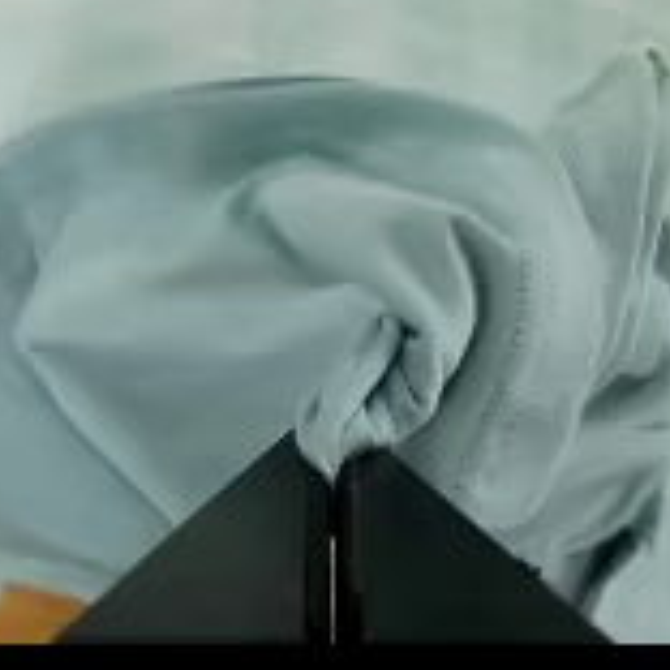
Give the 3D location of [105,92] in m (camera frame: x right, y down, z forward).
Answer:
(-0.083, -0.088, 0.370)

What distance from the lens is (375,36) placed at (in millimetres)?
445

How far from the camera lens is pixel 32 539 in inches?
13.80

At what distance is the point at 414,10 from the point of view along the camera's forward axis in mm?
459

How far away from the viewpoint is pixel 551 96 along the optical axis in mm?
511

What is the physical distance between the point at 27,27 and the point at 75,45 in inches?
0.68

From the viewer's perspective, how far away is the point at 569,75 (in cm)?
51.9

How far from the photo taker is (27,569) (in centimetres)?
35.1

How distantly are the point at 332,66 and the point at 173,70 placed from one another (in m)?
0.076

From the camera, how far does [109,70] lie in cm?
37.1

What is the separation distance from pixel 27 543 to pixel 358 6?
25.7 centimetres

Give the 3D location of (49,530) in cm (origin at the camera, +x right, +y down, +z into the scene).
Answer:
(-9.6, 6.6, 35.2)

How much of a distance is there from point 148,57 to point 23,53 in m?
0.047

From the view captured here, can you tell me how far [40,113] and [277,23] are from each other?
0.111 meters

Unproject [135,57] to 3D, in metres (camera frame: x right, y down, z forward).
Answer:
(-0.074, -0.102, 0.378)

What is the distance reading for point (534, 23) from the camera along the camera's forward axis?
505 millimetres

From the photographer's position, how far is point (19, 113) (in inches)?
13.83

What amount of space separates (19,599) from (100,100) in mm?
175
